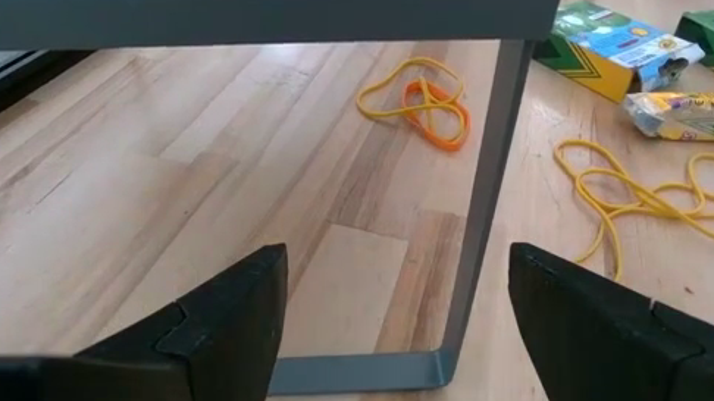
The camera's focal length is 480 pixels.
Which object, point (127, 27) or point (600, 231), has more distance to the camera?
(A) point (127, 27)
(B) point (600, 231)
(B)
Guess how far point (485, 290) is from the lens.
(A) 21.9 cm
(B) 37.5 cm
(A)
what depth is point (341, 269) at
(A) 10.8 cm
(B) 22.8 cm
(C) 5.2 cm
(B)
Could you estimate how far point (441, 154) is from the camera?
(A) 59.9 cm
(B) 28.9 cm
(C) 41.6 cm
(B)
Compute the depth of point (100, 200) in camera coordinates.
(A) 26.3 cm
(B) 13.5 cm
(A)
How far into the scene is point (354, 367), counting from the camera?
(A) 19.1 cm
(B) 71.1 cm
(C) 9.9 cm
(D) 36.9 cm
(A)
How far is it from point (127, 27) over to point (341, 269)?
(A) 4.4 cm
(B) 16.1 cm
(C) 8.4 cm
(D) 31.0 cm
(B)
